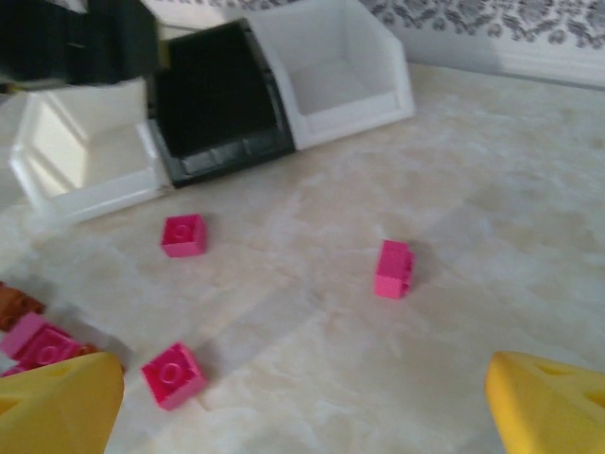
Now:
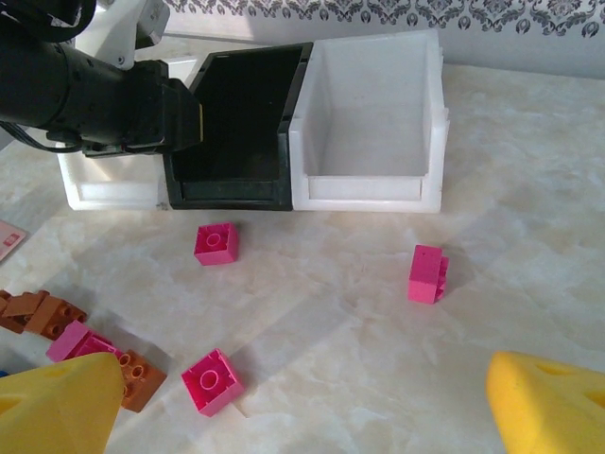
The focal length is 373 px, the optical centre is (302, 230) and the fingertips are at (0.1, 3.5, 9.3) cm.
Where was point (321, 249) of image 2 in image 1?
[291, 243]
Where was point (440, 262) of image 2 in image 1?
[407, 257]
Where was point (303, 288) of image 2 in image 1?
[271, 282]
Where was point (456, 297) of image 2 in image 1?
[421, 292]
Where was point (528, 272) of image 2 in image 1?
[492, 269]
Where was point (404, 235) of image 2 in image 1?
[373, 230]
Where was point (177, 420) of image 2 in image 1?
[136, 414]
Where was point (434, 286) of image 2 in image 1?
[400, 280]
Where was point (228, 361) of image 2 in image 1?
[191, 355]
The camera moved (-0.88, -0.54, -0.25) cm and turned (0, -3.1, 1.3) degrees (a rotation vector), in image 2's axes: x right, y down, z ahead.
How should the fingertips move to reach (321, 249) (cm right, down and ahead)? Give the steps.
Match in image 1: (291, 243)
Lens distortion: small
With the camera's turn undone = (291, 243) rotated by (0, 3.1, -1.3) degrees = (311, 243)
Disparity in x = 311 - 321 = -10 px
Pixels from centre = 311 - 302 = 9 px
Depth = (focal length × move right - pixels from centre × move ahead) / disparity = (373 × (-0.88) - 9 × (-0.25)) / (-10) = (-328.24 - (-2.25)) / (-10) = -325.99 / (-10) = 32.6 cm
Right of the camera = (x - centre x) × depth / focal length = (321 - 302) × 32.6 / 373 = 1.7 cm
Down from the camera = (y - centre y) × depth / focal length = (249 - 230) × 32.6 / 373 = 1.7 cm
Offset = (right, down, depth) - fingertips = (1.7, 1.7, 32.6) - (0.1, 3.5, 9.3) = (1.6, -1.8, 23.3) cm
Between the fingers? no
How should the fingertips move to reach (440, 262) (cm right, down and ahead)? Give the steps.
Match in image 1: (407, 257)
Lens distortion: small, but the point shifts too little to triangulate reliably
Depth by eye ≈ 26.1 cm
Right of the camera = (x - centre x) × depth / focal length = (440 - 302) × 26.1 / 373 = 9.7 cm
Down from the camera = (y - centre y) × depth / focal length = (262 - 230) × 26.1 / 373 = 2.2 cm
Offset = (right, down, depth) - fingertips = (9.7, 2.2, 26.1) - (0.1, 3.5, 9.3) = (9.6, -1.3, 16.8) cm
Between the fingers? no
